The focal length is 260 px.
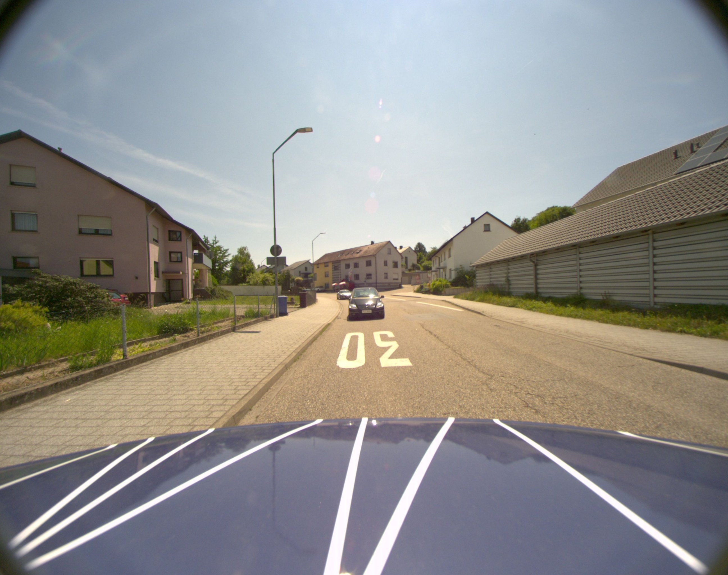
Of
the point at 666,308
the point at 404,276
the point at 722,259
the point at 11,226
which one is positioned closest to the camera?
the point at 722,259

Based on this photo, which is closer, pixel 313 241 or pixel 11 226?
pixel 11 226

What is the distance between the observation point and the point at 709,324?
626 centimetres

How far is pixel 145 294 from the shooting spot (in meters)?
18.5

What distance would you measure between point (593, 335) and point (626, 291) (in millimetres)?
3477

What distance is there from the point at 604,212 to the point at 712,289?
6.55 meters

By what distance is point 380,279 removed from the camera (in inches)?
2139

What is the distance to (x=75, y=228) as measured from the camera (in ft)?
55.6

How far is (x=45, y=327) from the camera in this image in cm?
619

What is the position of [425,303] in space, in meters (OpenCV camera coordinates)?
(4.90, 1.09, 20.76)

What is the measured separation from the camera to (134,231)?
18205 millimetres

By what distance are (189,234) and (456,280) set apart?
28.5 meters

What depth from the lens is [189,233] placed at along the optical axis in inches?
958

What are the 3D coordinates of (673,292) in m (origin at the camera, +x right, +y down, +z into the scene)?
(9.08, 0.05, 7.53)

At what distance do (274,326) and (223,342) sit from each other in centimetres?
293

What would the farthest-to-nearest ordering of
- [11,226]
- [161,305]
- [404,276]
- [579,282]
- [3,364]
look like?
1. [404,276]
2. [161,305]
3. [11,226]
4. [579,282]
5. [3,364]

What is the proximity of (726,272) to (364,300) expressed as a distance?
37.9ft

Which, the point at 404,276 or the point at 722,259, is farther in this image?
the point at 404,276

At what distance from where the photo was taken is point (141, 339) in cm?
697

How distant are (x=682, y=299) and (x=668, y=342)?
2556 mm

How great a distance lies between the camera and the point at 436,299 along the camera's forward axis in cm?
2479

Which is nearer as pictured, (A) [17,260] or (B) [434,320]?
(B) [434,320]

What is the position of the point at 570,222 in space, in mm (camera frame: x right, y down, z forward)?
(11115, -3649, 13842)
